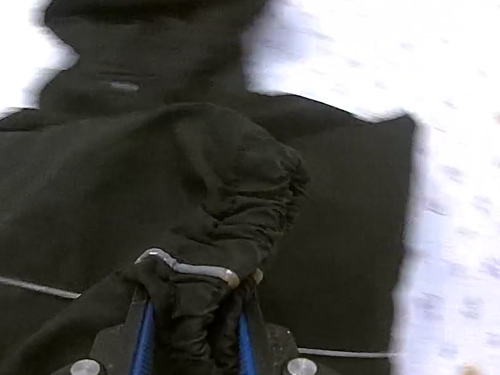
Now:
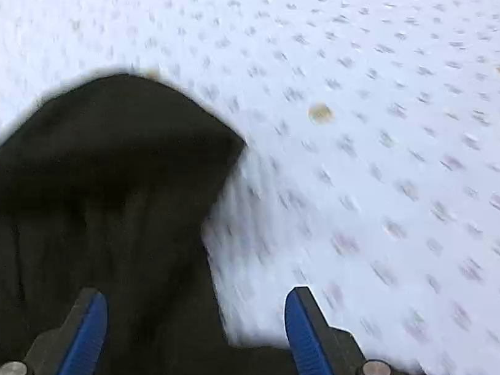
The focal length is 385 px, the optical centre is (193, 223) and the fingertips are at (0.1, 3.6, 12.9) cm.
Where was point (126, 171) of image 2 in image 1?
out of view
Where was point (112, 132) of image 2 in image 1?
out of view
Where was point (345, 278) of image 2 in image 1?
[350, 80]
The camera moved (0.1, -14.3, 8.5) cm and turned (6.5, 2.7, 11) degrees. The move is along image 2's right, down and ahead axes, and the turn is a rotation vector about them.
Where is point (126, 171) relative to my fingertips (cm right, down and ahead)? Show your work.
Same point in image 1: out of view, so can't triangulate
Estimated depth ≈ 25.4 cm
Right of the camera = (x − centre x) × depth ÷ focal length = (126 − 193) × 25.4 ÷ 385 = -4.4 cm
Down from the camera = (y − centre y) × depth ÷ focal length = (171 − 223) × 25.4 ÷ 385 = -3.4 cm
Offset = (right, down, depth) − fingertips = (-4.4, -3.4, 25.4) − (0.1, 3.6, 12.9) = (-4.5, -7.0, 12.5) cm
Between the fingers? no
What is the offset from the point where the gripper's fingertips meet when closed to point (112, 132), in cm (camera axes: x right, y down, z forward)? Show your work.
Same point in image 1: out of view, so can't triangulate
Estimated depth ≈ 25.2 cm
Right of the camera ≈ -5.5 cm
Down from the camera ≈ -6.1 cm
Offset = (right, down, depth) − fingertips = (-5.5, -6.1, 25.2) − (0.1, 3.6, 12.9) = (-5.6, -9.7, 12.3) cm
Between the fingers? no
